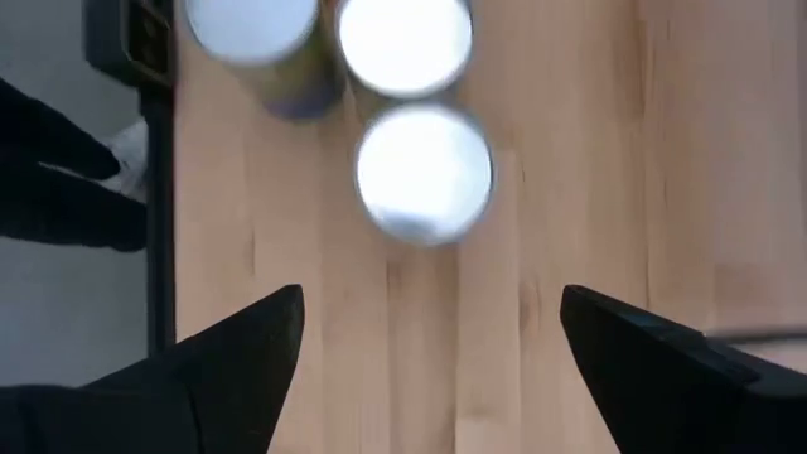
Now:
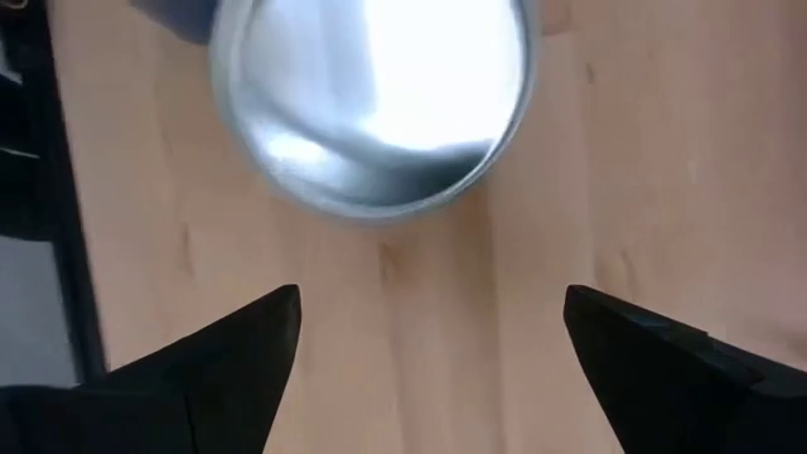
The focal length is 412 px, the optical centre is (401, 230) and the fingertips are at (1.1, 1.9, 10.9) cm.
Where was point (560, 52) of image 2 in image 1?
[508, 161]
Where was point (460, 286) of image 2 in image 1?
[437, 295]
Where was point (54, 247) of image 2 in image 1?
[149, 246]
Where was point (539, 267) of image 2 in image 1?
[486, 286]
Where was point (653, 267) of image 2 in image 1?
[552, 291]
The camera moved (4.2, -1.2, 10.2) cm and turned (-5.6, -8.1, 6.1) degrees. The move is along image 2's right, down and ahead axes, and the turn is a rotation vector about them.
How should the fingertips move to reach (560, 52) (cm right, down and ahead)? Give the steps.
Match in image 1: (508, 161)
Lens distortion: too large to triangulate
Depth by eye ≈ 16.9 cm
Right of the camera = (x − centre x) × depth / focal length = (560 − 401) × 16.9 / 412 = 6.5 cm
Down from the camera = (y − centre y) × depth / focal length = (52 − 230) × 16.9 / 412 = -7.3 cm
From the fingertips = (right, down, depth) − fingertips = (6.5, -7.3, 16.9) − (1.1, 1.9, 10.9) = (5.4, -9.2, 6.0) cm
Would closing now pinch that exact spot? no
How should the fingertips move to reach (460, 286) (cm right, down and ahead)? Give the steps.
Match in image 1: (437, 295)
Lens distortion: small
Corrected for the turn = (437, 295) rotated by (5.6, 8.1, -6.1) degrees = (501, 248)
Shift in x = 501 − 460 = 41 px
Pixels from centre = 501 − 401 = 100 px
Depth = (focal length × move right − pixels from centre × move ahead) / shift = (412 × 4.2 − 100 × 10.2) / 41 = (1730.4 − 1020) / 41 = 710.4 / 41 = 17.3 cm
Right of the camera = (x − centre x) × depth / focal length = (460 − 401) × 17.3 / 412 = 2.5 cm
Down from the camera = (y − centre y) × depth / focal length = (286 − 230) × 17.3 / 412 = 2.4 cm
From the fingertips = (right, down, depth) − fingertips = (2.5, 2.4, 17.3) − (1.1, 1.9, 10.9) = (1.4, 0.5, 6.4) cm
Would closing now pinch that exact spot? no
